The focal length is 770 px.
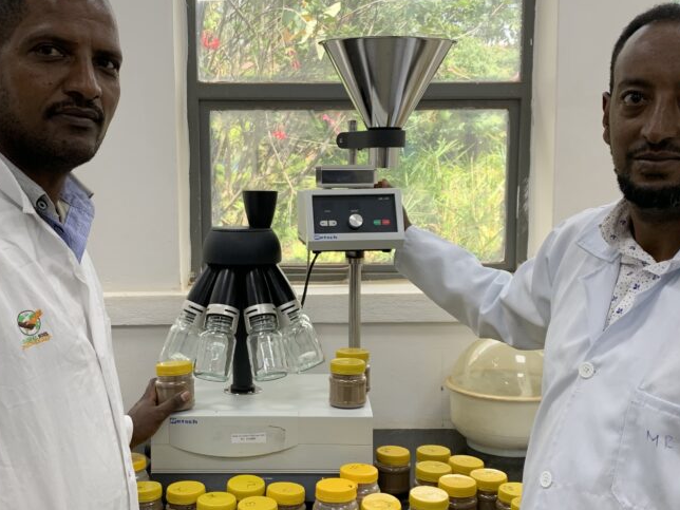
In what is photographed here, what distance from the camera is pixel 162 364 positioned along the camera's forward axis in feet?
5.01

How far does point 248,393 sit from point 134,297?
508 mm

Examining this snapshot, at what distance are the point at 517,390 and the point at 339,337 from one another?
1.57 feet

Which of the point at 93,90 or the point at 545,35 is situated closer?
the point at 93,90

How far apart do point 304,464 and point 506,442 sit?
0.58 meters

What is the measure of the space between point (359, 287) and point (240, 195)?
23.3 inches

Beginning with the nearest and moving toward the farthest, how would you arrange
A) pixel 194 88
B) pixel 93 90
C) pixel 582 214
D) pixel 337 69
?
pixel 93 90 < pixel 582 214 < pixel 337 69 < pixel 194 88

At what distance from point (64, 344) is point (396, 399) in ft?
4.08

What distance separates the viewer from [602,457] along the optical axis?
1069mm

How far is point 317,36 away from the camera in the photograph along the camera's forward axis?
2.17 meters

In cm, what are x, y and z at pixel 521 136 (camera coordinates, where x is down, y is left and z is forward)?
(-34, -52, 224)

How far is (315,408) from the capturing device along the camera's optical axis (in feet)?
5.03

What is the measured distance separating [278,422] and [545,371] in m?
0.53

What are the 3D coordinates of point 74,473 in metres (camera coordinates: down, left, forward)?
(0.29, 0.35, 0.98)

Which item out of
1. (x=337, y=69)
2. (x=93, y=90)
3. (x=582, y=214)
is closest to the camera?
(x=93, y=90)

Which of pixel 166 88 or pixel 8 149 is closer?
pixel 8 149

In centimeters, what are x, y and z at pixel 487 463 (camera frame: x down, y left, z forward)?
(50, -35, 185)

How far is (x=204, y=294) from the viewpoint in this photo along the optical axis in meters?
1.59

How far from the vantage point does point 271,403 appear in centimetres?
155

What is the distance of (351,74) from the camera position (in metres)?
1.63

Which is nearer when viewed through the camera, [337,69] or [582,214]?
[582,214]

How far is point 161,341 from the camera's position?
78.7 inches

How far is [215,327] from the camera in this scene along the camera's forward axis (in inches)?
61.7
